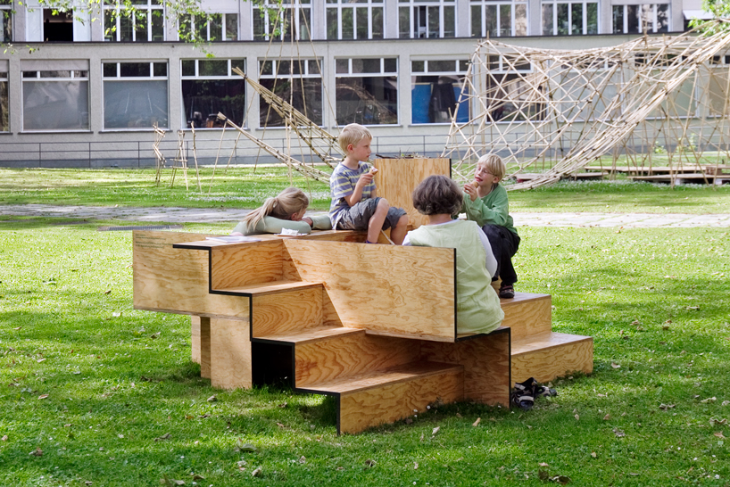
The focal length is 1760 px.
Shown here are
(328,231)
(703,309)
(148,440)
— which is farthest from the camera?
(703,309)

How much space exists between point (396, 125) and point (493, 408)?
206 feet

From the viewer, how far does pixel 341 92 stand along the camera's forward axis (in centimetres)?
7137

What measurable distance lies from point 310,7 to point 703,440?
63465mm

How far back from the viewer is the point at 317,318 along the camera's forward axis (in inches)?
392

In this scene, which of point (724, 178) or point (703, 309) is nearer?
point (703, 309)

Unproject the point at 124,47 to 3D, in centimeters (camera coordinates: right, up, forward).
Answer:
(-949, 773, 6937)

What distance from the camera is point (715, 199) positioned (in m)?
32.7

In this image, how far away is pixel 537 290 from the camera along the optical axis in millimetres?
16031

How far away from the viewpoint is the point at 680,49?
37687mm

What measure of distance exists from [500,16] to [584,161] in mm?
37933

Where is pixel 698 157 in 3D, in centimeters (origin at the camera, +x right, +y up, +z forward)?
(802, 207, 4231)

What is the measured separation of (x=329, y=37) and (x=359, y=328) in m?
62.1

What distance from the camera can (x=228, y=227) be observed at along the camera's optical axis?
81.7 ft

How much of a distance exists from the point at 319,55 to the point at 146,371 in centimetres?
5962

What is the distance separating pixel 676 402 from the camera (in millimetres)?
9500

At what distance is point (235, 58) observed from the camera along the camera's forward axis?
7006cm

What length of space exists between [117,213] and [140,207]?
84.0 inches

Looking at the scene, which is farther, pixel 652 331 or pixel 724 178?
pixel 724 178

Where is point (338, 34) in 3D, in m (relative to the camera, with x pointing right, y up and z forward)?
(-1.06, 8.45, 71.00)

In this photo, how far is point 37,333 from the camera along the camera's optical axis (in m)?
13.0

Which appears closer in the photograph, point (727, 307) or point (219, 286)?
point (219, 286)

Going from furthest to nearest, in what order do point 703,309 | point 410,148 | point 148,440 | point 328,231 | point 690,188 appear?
point 410,148 → point 690,188 → point 703,309 → point 328,231 → point 148,440
